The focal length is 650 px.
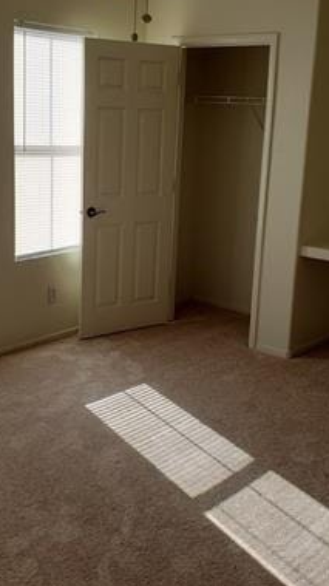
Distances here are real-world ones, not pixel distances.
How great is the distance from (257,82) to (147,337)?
7.04 feet

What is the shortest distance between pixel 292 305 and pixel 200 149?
5.65 ft

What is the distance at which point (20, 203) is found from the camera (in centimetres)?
426

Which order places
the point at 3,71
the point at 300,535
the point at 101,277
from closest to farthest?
the point at 300,535, the point at 3,71, the point at 101,277

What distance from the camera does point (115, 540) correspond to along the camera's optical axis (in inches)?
103

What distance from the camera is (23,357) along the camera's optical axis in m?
4.31

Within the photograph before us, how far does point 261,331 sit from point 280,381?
54cm

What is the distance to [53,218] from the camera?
450 centimetres

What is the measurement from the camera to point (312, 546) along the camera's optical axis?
8.68ft

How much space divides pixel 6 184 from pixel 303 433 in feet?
7.62

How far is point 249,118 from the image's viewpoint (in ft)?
16.7

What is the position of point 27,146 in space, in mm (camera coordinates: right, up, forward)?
(-900, 960, 4183)

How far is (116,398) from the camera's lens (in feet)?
12.5

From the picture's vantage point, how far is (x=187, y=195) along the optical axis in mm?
5456

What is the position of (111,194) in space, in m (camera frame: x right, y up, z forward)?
(-0.37, 0.69, 4.49)

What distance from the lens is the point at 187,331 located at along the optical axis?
16.2ft

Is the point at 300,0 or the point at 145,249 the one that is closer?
the point at 300,0

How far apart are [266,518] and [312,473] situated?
45cm

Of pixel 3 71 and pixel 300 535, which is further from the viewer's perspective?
pixel 3 71

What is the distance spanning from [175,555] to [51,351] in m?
2.14

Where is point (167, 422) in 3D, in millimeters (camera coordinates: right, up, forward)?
(16, -693, 3540)

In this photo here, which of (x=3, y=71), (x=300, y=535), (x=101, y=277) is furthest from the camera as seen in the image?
(x=101, y=277)

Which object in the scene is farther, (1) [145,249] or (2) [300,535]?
(1) [145,249]
